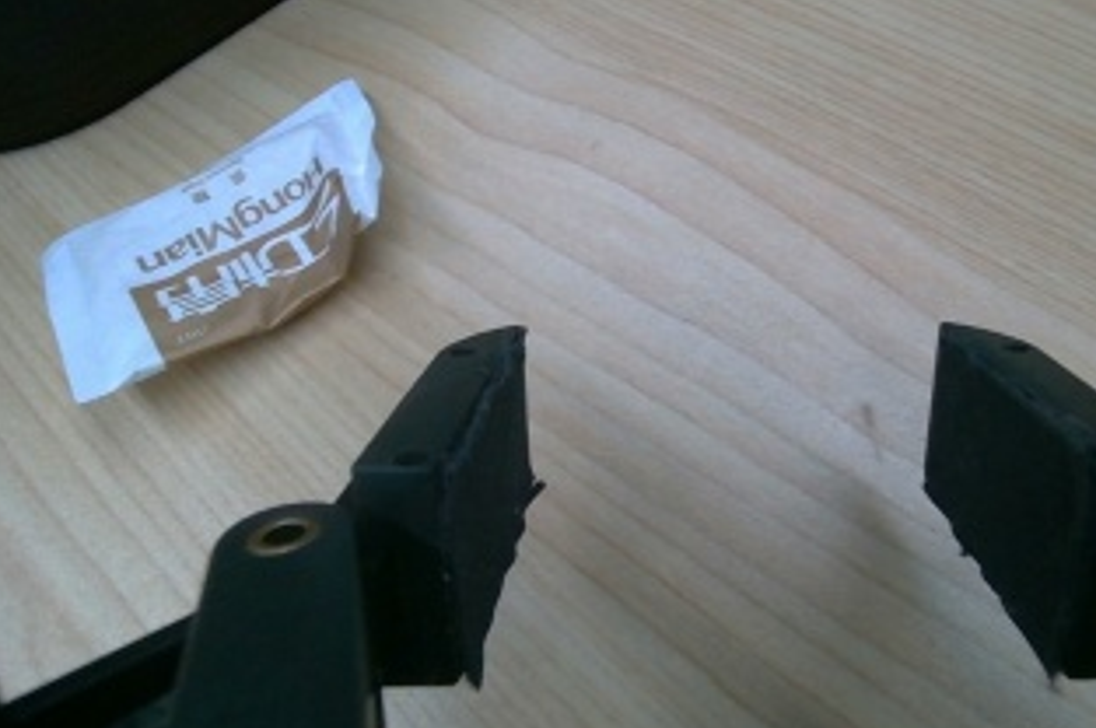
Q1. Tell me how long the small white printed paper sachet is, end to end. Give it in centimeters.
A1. 6.3

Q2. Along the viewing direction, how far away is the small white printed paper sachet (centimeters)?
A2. 13.8

